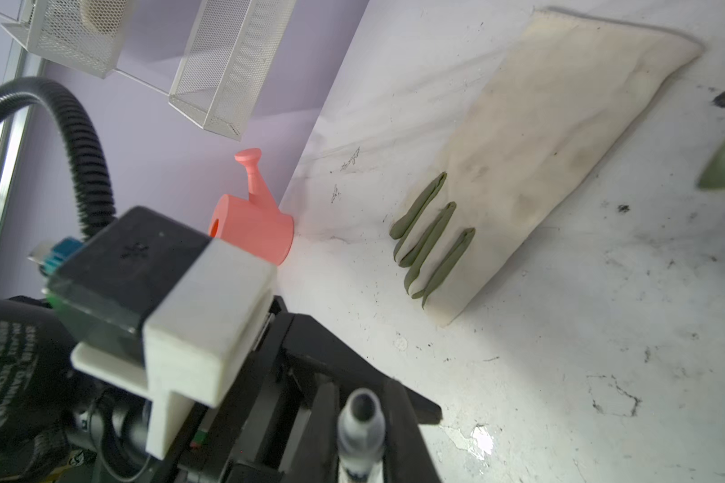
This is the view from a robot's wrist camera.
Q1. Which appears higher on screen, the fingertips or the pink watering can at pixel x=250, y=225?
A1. The pink watering can at pixel x=250, y=225.

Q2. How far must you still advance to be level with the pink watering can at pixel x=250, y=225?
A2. Roughly 38.2cm.

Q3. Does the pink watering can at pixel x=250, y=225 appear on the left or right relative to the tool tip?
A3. Left.

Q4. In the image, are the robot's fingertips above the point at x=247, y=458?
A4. Yes.

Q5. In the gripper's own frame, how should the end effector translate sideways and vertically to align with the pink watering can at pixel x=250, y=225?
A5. 16.9cm left, then 13.5cm down.

